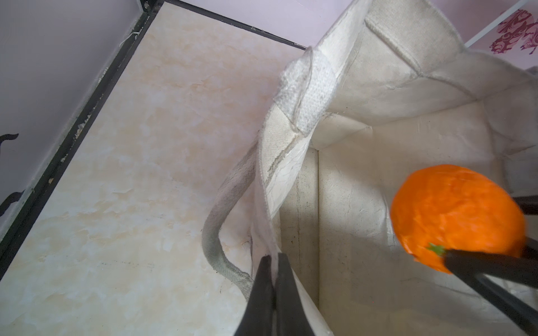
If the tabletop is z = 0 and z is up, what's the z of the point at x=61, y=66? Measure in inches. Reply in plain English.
It's 0.8 inches up.

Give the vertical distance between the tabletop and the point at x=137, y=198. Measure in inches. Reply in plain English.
It's 0.0 inches up.

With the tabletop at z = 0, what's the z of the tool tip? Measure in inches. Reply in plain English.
The tips are 9.2 inches up.

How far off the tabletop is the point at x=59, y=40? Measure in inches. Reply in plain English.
Its height is 1.8 inches.

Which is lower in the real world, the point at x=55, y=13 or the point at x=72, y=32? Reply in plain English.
The point at x=72, y=32 is lower.

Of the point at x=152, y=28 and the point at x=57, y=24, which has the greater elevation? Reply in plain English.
It's the point at x=57, y=24.

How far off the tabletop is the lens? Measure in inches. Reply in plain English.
The camera is at 13.2 inches.

